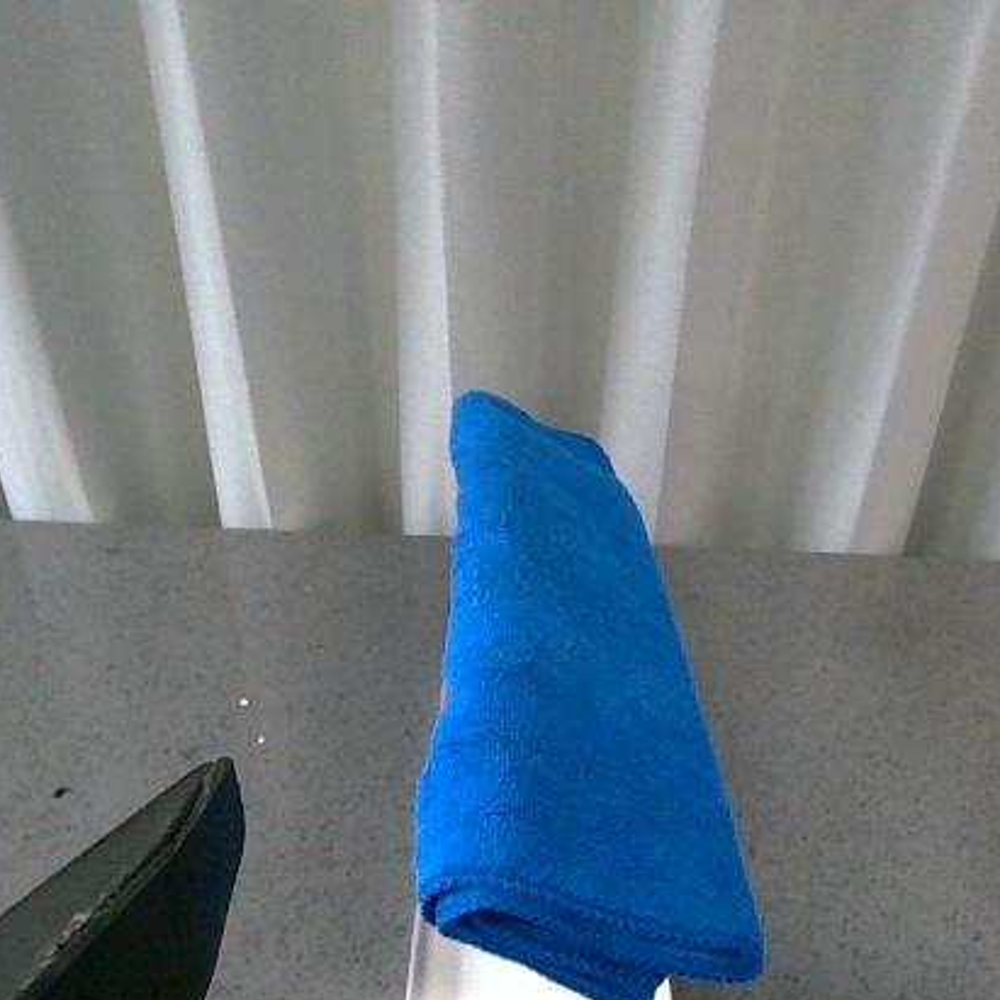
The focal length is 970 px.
### Right or left: which way to slide the gripper toward the white tray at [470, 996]?
A) right B) left
B

### In the approach direction, what's the distance between the fingertips and the white tray?
A) 0.39m B) 0.85m C) 0.18m D) 1.87m
C

